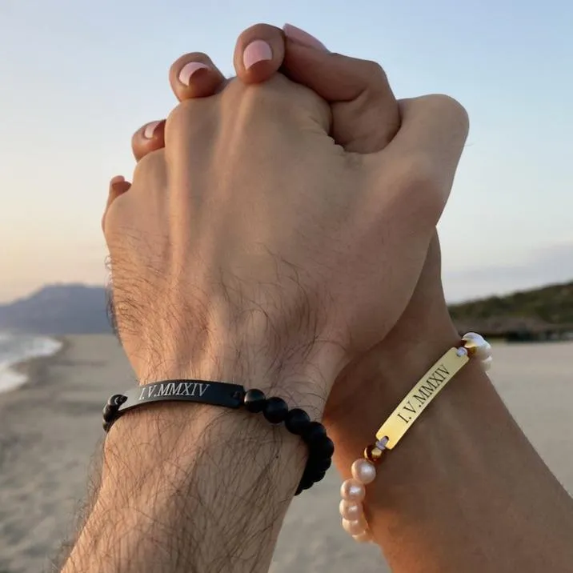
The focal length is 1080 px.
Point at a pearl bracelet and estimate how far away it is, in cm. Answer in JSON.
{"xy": [400, 428], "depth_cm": 35.4}
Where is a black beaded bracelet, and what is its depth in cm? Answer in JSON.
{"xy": [234, 401], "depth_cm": 30.1}
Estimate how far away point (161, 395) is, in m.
0.31
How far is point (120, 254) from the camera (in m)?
0.38
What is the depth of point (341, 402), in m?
0.37
